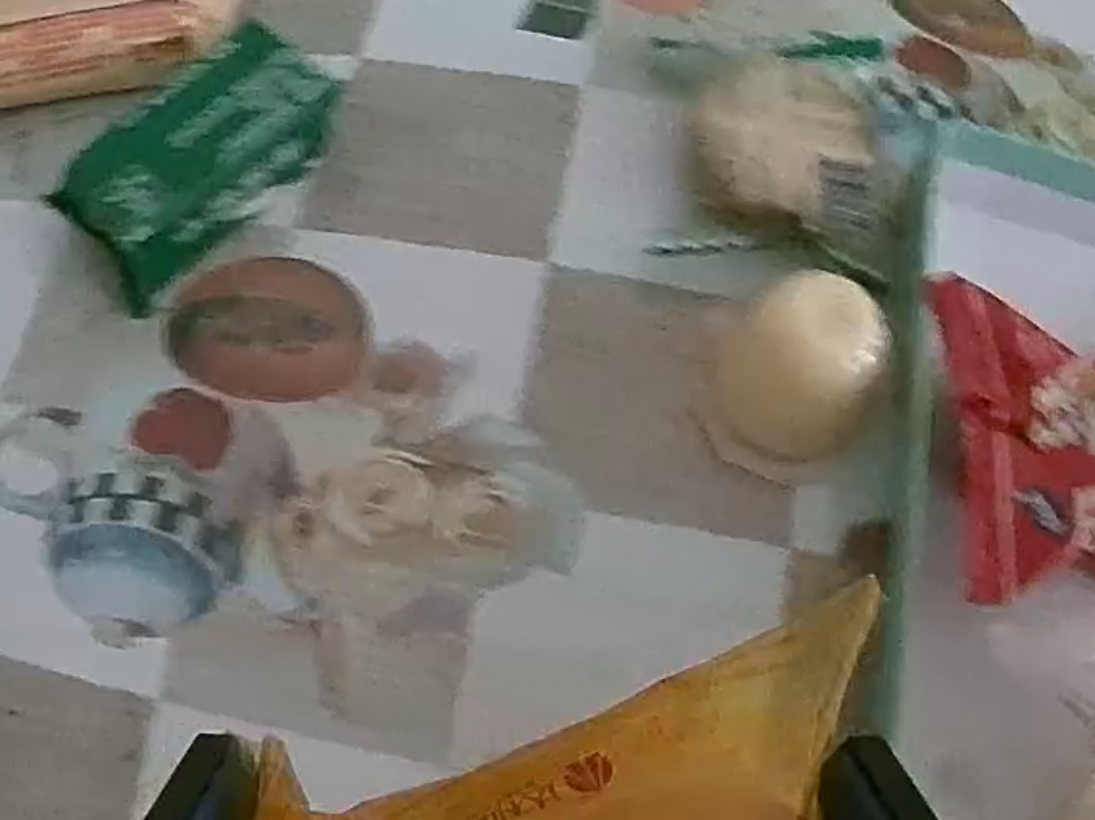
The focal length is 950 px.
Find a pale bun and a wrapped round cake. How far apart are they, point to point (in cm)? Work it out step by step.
Pale bun: at (807, 359), depth ≈ 19.4 cm
Wrapped round cake: at (775, 146), depth ≈ 22.6 cm
Offset across the image ≈ 6.1 cm
Depth offset = 22.6 − 19.4 = 3.2 cm
Total distance = √(offset across the image² + depth offset²) = √(6.1² + 3.2²) = 6.9 cm
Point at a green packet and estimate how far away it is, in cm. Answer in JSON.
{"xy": [205, 158], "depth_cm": 21.7}
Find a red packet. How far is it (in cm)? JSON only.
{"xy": [1064, 447], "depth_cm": 18.5}
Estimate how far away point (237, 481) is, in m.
0.218
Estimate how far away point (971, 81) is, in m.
0.262
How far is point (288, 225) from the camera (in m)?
0.241
